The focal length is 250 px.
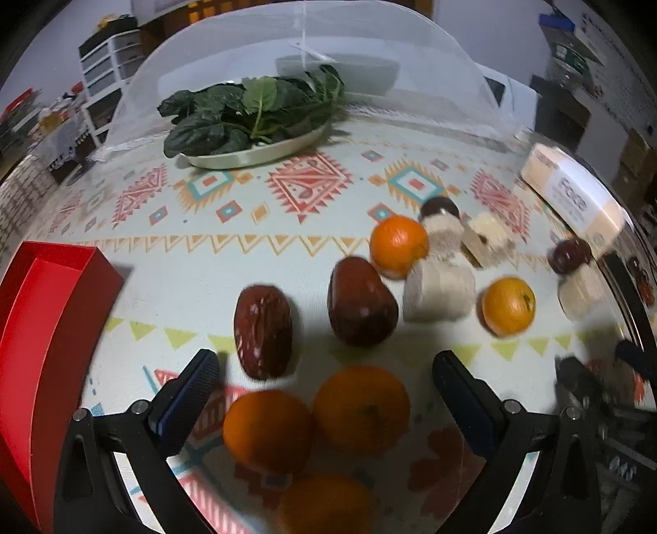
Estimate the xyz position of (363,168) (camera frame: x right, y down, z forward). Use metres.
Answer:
(0.033, -0.097, 0.207)

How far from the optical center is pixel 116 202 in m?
0.196

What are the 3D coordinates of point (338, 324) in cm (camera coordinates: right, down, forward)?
(0.5, 1.9, 10.3)

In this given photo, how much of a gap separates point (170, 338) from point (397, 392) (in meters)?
0.118

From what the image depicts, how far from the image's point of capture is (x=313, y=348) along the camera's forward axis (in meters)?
0.117

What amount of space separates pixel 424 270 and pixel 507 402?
67 millimetres

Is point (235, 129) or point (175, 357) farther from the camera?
point (235, 129)

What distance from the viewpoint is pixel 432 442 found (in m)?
0.090

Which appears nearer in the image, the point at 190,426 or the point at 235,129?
the point at 190,426

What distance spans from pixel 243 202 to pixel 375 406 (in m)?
0.166

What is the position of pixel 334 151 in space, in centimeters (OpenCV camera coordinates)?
(0.8, -12.4, 22.4)

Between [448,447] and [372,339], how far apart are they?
6.7 cm

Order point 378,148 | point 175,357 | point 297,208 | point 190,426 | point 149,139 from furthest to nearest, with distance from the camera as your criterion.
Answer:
1. point 149,139
2. point 378,148
3. point 297,208
4. point 175,357
5. point 190,426

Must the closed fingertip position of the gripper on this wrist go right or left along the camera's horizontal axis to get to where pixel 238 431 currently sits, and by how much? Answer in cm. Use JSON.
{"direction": "left", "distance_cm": 3.1}

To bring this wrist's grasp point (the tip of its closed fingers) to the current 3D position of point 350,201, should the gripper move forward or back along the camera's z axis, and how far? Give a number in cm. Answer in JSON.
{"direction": "forward", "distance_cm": 4.9}

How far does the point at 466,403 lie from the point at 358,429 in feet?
0.133

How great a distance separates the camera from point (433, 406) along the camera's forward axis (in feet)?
0.327

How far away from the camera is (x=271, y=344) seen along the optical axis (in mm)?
97

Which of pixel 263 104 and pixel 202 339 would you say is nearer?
pixel 202 339

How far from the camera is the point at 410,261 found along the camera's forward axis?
118 millimetres

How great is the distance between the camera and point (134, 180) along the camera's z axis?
219 millimetres

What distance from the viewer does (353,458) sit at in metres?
0.088

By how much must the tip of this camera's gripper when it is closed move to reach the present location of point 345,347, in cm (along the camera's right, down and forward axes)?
(0.9, -0.2, -1.3)

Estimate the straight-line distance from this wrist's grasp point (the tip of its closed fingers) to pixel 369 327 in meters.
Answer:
0.040

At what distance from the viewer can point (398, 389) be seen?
0.265 ft

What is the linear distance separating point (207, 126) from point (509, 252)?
0.253 meters

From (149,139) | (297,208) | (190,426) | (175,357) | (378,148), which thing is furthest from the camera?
(149,139)
